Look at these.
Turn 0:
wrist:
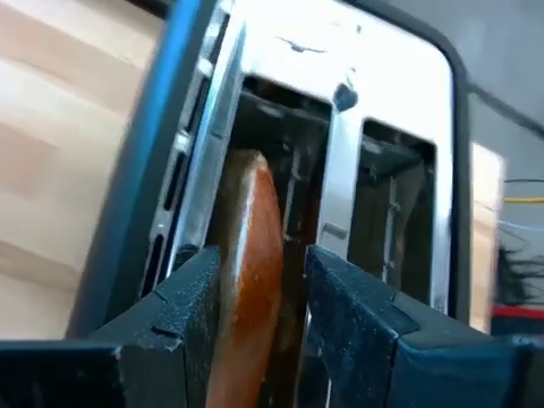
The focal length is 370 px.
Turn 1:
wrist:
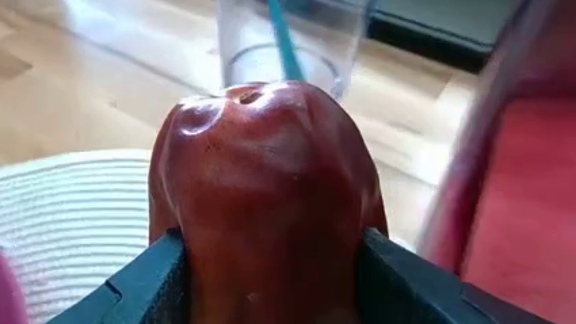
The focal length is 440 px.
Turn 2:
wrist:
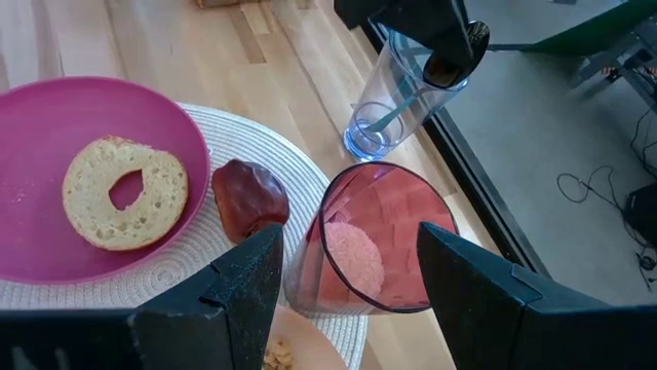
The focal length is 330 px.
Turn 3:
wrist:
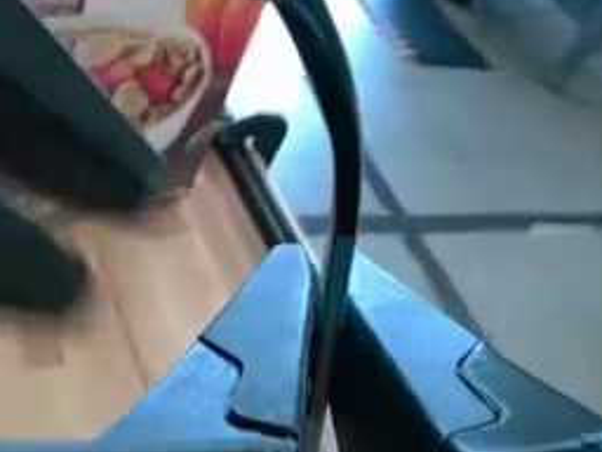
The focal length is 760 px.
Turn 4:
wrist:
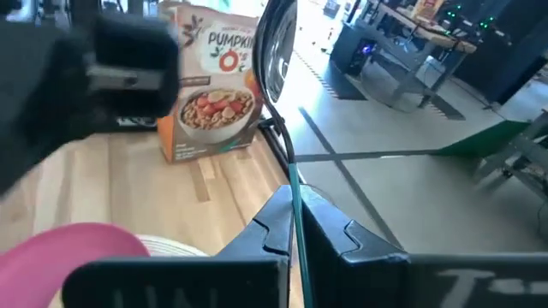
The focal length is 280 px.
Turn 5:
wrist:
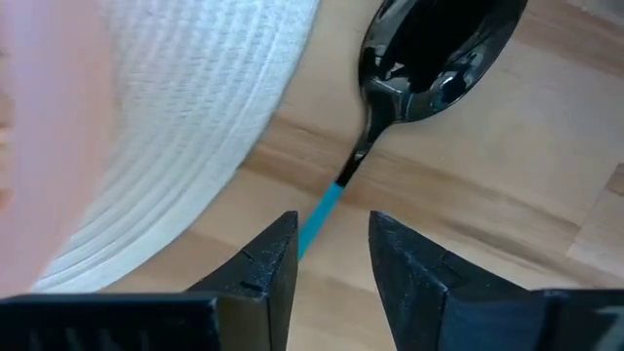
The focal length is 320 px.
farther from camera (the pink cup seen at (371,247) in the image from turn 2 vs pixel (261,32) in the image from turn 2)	pixel (261,32) in the image from turn 2
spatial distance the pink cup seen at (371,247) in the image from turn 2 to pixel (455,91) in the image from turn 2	15.6cm
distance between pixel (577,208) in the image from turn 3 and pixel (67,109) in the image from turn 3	282.9cm
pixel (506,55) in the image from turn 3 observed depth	353.0cm
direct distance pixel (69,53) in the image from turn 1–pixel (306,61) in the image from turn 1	20.5cm
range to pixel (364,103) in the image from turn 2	35.5cm
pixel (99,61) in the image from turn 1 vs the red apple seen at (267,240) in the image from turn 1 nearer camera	the red apple seen at (267,240) in the image from turn 1
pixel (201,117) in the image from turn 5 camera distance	11.8cm
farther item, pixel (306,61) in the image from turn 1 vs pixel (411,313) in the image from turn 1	pixel (306,61) in the image from turn 1
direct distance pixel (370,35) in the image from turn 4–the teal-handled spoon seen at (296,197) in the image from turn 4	390.6cm
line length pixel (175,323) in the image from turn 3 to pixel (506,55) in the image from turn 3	328.4cm
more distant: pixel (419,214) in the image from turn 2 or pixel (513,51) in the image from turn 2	pixel (513,51) in the image from turn 2
